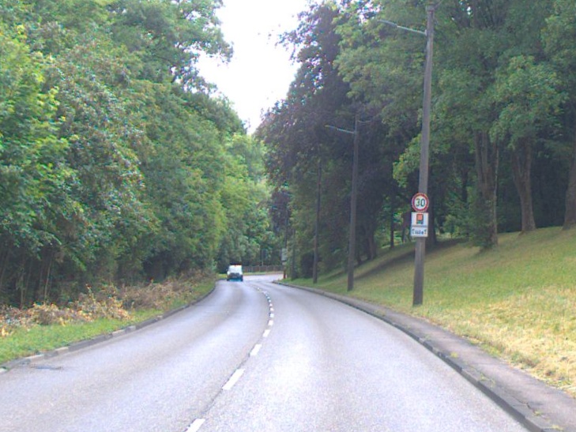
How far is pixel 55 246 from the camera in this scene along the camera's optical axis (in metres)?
37.3

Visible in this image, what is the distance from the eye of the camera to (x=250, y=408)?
13950 mm

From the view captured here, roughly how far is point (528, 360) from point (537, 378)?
3.06 m

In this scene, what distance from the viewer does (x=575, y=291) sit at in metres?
32.6

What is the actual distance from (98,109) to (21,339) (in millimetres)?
10813

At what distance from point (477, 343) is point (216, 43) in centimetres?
5327

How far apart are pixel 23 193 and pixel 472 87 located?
31.2 metres

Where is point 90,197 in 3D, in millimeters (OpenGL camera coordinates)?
(-5251, 464, -34591)

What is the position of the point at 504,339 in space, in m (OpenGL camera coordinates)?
(4.03, -2.20, -23.51)

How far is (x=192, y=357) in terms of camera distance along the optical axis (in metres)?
21.8

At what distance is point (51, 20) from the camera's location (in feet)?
138

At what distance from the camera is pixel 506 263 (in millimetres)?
52057

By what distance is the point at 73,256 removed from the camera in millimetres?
40058

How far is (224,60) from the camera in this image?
77.9 meters

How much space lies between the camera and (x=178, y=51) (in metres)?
68.3

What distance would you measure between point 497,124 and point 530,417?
42.1 meters

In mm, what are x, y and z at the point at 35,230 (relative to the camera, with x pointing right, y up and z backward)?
(-6096, -342, -31380)

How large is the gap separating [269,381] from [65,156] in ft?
54.8
